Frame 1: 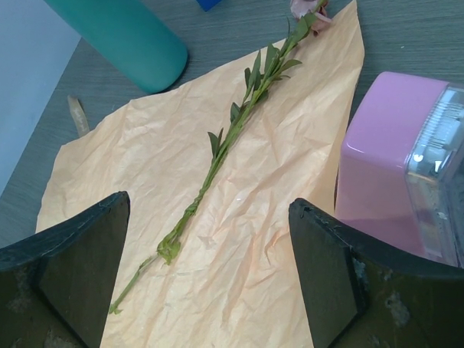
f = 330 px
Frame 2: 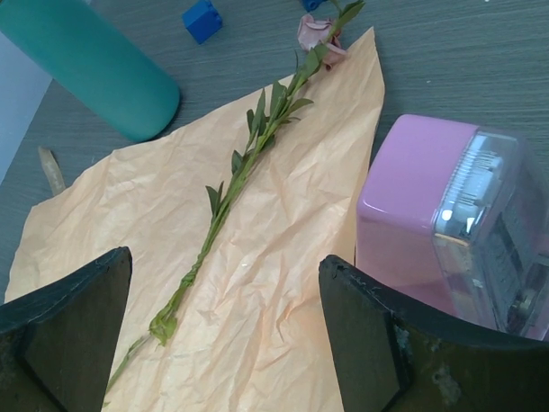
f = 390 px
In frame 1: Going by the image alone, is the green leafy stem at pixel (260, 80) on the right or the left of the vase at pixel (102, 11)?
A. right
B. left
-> A
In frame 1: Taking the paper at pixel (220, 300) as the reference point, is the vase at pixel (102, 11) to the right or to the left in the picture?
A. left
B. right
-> A
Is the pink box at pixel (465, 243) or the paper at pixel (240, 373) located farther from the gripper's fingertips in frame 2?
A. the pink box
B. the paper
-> B
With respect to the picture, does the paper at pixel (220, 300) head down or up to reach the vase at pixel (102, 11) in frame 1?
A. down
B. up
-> B
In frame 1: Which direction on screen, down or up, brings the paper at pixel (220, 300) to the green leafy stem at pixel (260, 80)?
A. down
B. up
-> B
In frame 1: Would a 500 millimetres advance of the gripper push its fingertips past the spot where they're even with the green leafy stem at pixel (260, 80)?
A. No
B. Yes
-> B
